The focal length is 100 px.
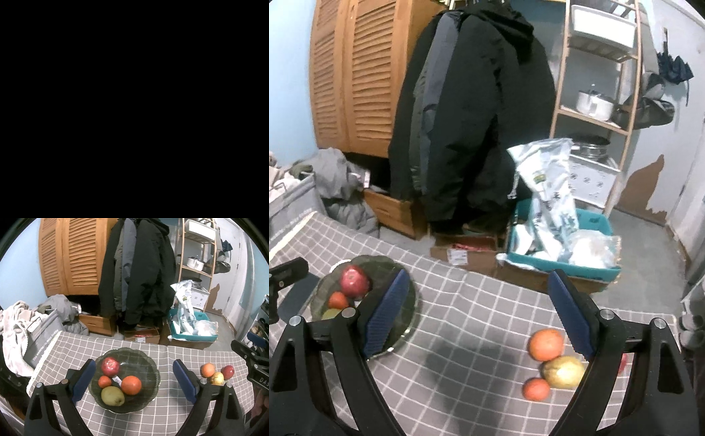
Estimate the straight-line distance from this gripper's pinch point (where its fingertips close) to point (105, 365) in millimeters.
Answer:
235

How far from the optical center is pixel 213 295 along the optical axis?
1313 millimetres

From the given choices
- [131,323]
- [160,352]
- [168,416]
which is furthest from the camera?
[131,323]

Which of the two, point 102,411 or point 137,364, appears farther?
point 137,364

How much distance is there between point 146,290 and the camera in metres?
0.535

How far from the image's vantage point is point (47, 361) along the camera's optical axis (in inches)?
13.43

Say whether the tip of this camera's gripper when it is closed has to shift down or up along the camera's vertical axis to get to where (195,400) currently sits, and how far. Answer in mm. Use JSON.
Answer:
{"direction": "down", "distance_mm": 18}

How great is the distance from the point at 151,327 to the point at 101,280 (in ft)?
1.922

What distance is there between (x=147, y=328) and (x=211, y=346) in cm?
79.8

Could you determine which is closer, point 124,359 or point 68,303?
point 124,359

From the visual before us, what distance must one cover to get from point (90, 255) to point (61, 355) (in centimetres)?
63.0

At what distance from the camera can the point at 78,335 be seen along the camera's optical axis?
1.519 ft

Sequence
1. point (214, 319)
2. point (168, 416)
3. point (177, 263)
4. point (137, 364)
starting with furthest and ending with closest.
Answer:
1. point (214, 319)
2. point (177, 263)
3. point (137, 364)
4. point (168, 416)

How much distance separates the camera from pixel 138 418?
243 mm

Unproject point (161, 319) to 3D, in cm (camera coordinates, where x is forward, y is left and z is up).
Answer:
(86.8, -24.2, 9.8)

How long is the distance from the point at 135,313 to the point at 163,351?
28.8cm

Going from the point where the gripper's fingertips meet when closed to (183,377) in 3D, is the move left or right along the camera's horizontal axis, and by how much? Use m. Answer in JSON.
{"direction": "right", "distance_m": 0.047}

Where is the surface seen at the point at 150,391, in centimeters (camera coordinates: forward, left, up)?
(29.6, -5.4, -19.9)

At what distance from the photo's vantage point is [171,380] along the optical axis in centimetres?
32.3

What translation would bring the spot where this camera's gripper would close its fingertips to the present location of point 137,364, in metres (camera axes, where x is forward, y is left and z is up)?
(0.254, -0.016, -0.093)

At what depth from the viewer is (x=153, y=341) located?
0.820 metres

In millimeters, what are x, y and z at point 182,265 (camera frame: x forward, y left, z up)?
(598, -362, 493)

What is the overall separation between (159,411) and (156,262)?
0.669m

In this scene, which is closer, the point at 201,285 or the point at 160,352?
the point at 160,352

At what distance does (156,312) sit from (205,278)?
0.788 m

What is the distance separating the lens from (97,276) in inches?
23.81

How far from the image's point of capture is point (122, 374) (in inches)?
14.41
